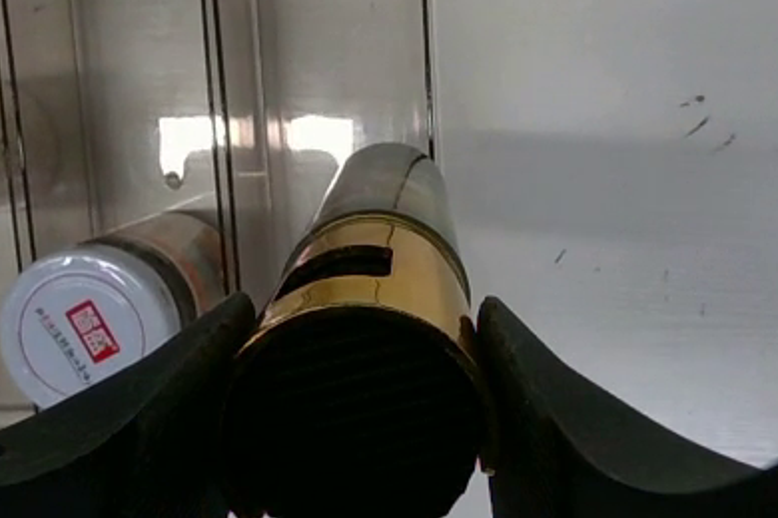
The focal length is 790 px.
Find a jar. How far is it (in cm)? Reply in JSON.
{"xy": [90, 305], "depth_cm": 25.8}
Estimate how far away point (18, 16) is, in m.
0.348
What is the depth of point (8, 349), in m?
0.264
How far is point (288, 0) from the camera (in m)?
0.338
